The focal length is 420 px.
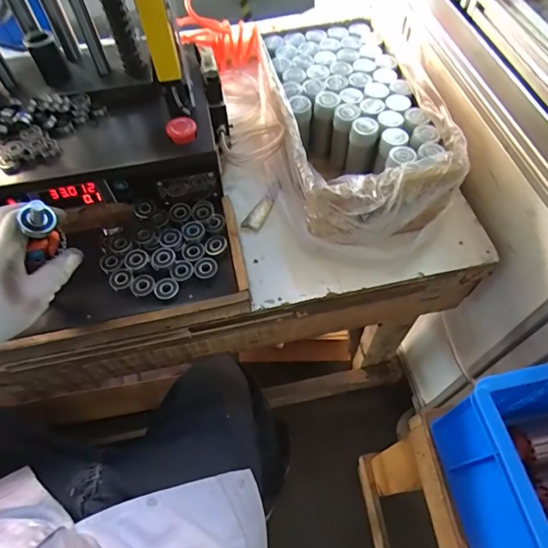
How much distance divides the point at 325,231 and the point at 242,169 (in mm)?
203

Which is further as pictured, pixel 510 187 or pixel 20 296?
pixel 510 187

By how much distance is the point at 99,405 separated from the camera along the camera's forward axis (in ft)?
3.195

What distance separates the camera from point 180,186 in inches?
23.47

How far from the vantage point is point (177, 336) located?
1.838 feet

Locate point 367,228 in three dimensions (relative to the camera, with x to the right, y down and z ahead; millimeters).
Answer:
(117, -57, 521)

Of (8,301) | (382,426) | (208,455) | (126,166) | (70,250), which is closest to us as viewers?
(8,301)

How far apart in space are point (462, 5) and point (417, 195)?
29.7cm

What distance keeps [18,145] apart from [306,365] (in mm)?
883

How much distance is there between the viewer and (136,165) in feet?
1.700

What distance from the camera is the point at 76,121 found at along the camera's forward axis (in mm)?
551

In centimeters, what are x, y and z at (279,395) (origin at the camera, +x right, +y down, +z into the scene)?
(1.4, 32.3, 110.5)

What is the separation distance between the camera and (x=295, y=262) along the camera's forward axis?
0.589 m

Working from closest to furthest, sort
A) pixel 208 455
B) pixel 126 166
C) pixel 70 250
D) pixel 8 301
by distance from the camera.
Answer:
pixel 8 301, pixel 70 250, pixel 126 166, pixel 208 455

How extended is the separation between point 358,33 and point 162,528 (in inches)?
28.84

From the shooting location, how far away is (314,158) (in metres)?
0.686

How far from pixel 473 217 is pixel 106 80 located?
558 mm

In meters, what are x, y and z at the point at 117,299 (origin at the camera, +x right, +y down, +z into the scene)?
(-0.202, 0.033, 0.535)

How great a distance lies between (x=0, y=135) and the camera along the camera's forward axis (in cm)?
51.9

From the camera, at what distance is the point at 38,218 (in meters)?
0.384

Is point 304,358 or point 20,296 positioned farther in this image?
point 304,358

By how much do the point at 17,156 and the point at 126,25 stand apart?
0.211 m
